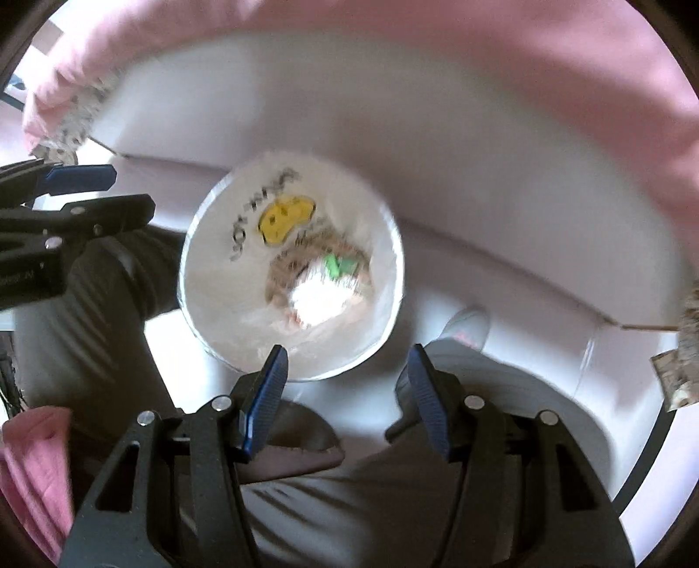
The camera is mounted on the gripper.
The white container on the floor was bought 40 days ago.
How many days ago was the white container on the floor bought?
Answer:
40 days
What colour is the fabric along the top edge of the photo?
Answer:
Pink
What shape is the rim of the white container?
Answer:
Round
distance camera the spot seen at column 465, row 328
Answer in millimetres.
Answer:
About 472 millimeters.
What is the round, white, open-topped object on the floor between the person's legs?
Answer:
A bin or bucket
